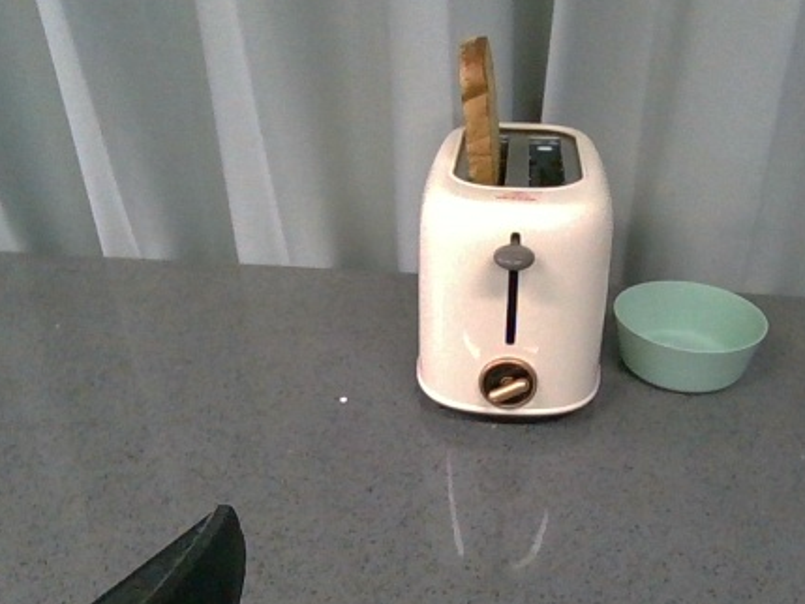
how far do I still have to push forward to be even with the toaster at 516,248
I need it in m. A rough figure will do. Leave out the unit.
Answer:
0.35
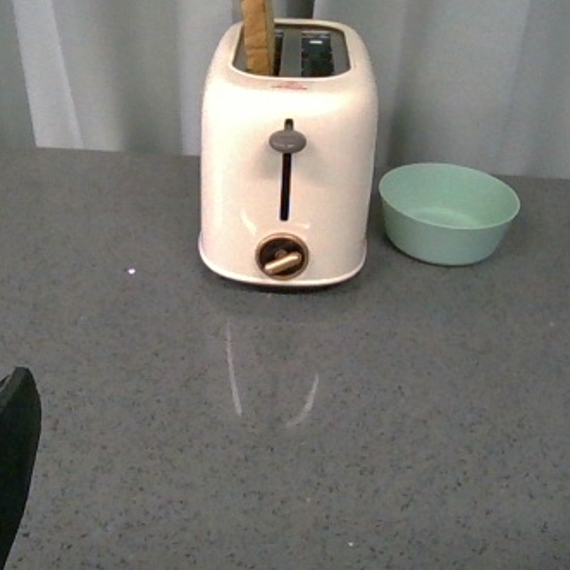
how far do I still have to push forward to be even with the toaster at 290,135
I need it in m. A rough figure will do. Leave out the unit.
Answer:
0.35
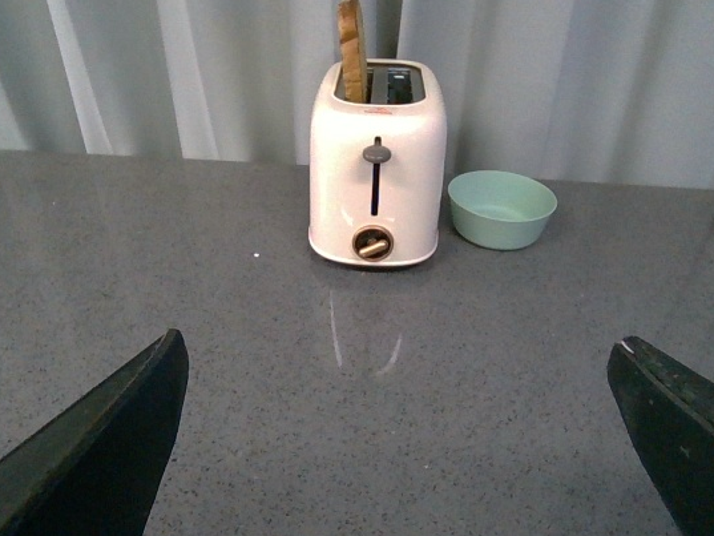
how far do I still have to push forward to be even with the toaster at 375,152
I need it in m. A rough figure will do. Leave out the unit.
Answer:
0.34
